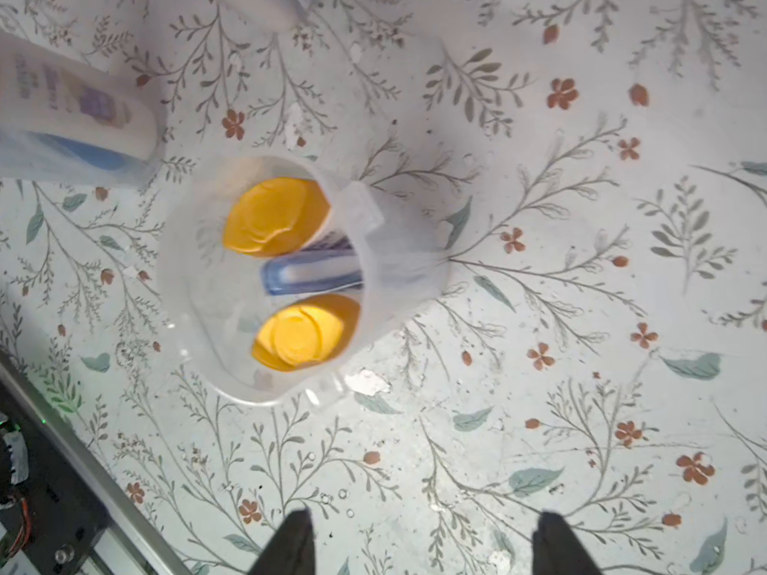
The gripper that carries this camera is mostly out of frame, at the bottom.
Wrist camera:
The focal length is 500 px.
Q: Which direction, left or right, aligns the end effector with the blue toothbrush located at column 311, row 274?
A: left
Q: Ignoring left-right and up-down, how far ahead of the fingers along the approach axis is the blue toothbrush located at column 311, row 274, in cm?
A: 9.6
